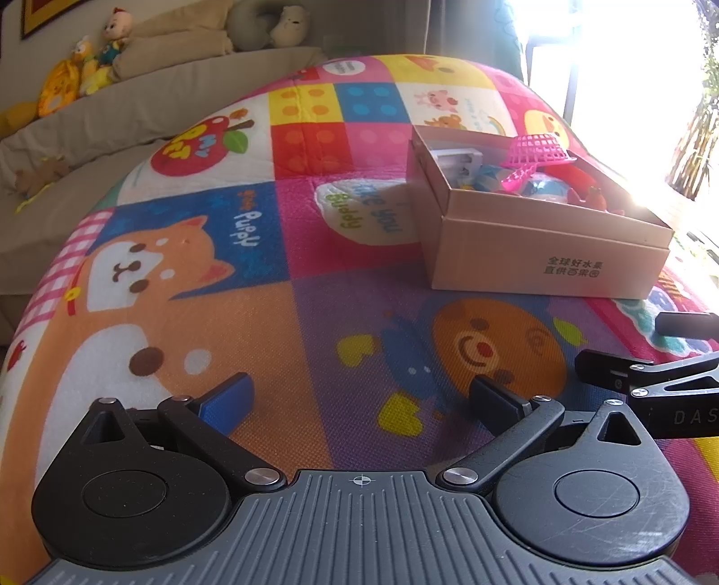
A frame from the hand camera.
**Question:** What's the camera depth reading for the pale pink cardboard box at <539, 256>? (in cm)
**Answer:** Around 19.1 centimetres

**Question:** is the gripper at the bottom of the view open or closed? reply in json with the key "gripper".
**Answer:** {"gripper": "open"}

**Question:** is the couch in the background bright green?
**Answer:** no, the couch is a beige-grey colour.

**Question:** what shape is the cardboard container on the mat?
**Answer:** it's a rectangular box with an open top.

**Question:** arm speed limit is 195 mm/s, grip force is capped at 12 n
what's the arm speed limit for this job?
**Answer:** the arm speed limit is 195 mm/s.

